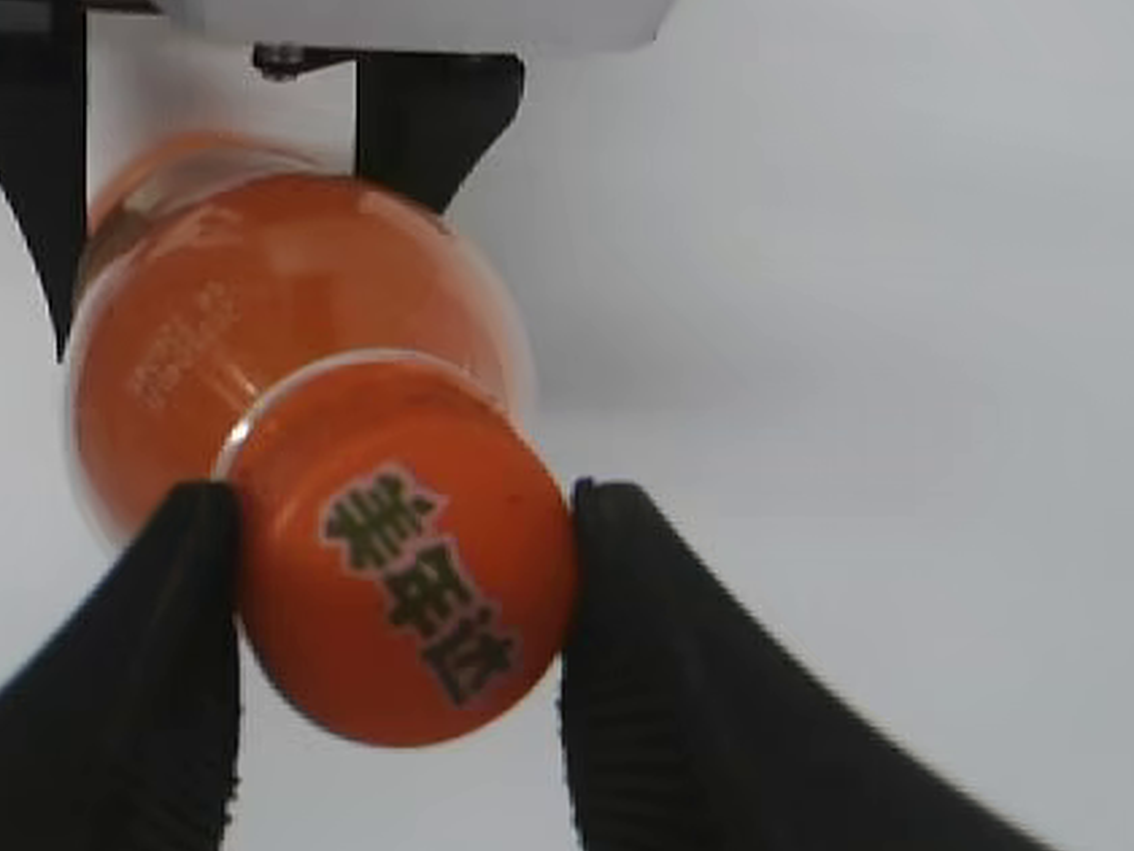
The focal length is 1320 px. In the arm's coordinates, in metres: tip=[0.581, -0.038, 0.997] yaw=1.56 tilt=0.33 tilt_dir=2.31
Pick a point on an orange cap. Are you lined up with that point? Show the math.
Orange cap: pixel (406, 582)
Where the gripper would land: (409, 593)
Offset right in the picture ≈ -0.003 m
Offset up in the picture ≈ 0.006 m
Picture right, in the arm's axes = (cos(yaw), sin(yaw)) = (cos(1.56), sin(1.56)) = (0.011, 1.000)
Picture up, in the arm's axes = (-sin(yaw), cos(yaw)) = (-1.000, 0.011)
Move = offset right * picture right + offset up * picture up = -0.003 * (0.011, 1.000) + 0.006 * (-1.000, 0.011) = (-0.006, -0.003) m
Goal = tip + move = (0.581, -0.038) + (-0.006, -0.003) = (0.575, -0.041) m
Length of the move = sqrt((-0.006)^2 + (-0.003)^2) = 0.007 m
Lined up (within 0.02 m)? 0.007 < 0.02, so yes
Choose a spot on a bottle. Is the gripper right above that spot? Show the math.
Bottle: pixel (292, 336)
Where the gripper would land: (409, 593)
Offset right in the picture ≈ -0.006 m
Offset up in the picture ≈ 0.019 m
Picture right, in the arm's axes = (cos(yaw), sin(yaw)) = (cos(1.56), sin(1.56)) = (0.011, 1.000)
Picture up, in the arm's axes = (-sin(yaw), cos(yaw)) = (-1.000, 0.011)
Move = offset right * picture right + offset up * picture up = -0.006 * (0.011, 1.000) + 0.019 * (-1.000, 0.011) = (-0.019, -0.006) m
Goal = tip + move = (0.581, -0.038) + (-0.019, -0.006) = (0.562, -0.044) m
Length of the move = sqrt((-0.019)^2 + (-0.006)^2) = 0.01992 m
Lined up (within 0.02 m)? 0.01992 < 0.02, so yes
